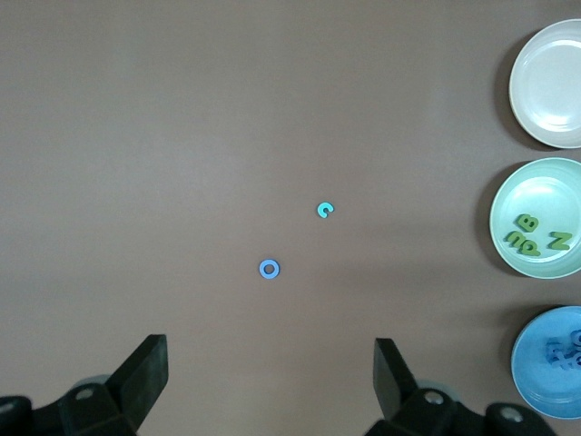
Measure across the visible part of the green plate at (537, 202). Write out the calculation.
Real size: about 19.1 cm
Edge pixels: (535, 161), (535, 277)
Apparent size = 277 - 161 = 116 px
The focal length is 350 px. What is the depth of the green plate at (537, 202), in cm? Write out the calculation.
Distance from the camera = focal length * real size / apparent size = 350 * 19.1 / 116 = 57.6 cm
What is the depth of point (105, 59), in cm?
56.9
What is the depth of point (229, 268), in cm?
59.8
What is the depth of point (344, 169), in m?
0.585
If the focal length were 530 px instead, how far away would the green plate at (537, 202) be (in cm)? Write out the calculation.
Distance from the camera = focal length * real size / apparent size = 530 * 19.1 / 116 = 87.3 cm
